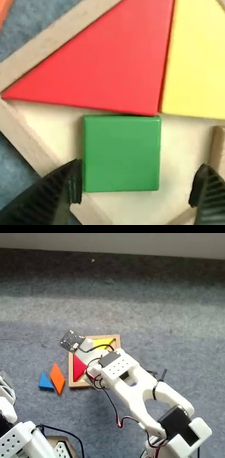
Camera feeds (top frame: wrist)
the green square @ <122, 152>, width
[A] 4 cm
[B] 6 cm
A
